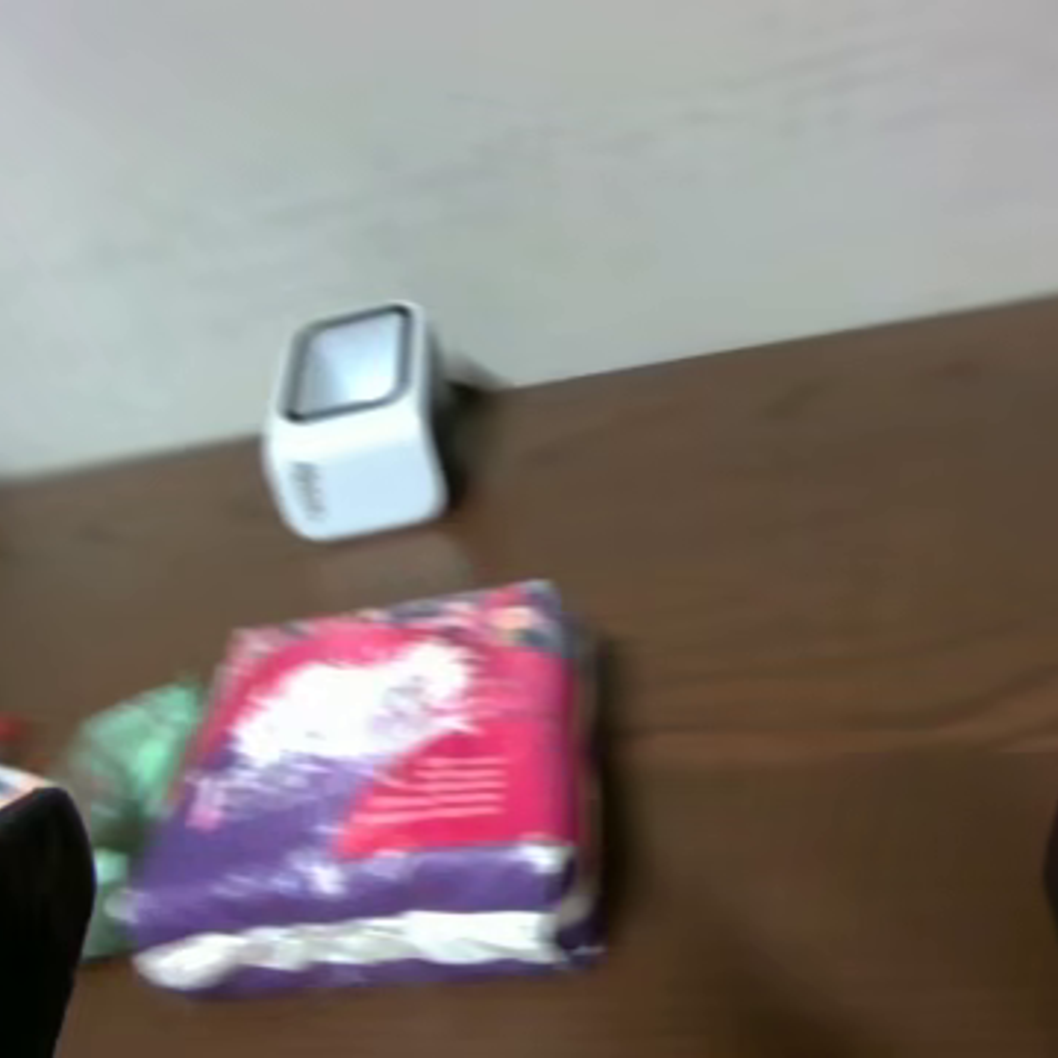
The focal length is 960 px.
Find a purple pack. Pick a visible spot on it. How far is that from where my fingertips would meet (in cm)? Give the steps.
Where the fingertips would meet: pixel (550, 875), depth ≈ 9.5 cm
Purple pack: pixel (368, 853), depth ≈ 24.8 cm
Forward = object depth − fingertip depth = 24.8 − 9.5 = 15.3 cm
Right of the fingertips ≈ -4.8 cm
Down from the fingertips ≈ 5.1 cm
Total distance = √(forward² + right² + down²) = √(15.3² + (-4.8)² + 5.1²) = 16.8 cm
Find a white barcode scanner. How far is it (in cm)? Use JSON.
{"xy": [348, 442], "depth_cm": 48.3}
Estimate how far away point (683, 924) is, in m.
0.27
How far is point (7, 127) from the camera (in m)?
0.58
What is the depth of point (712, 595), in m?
0.40
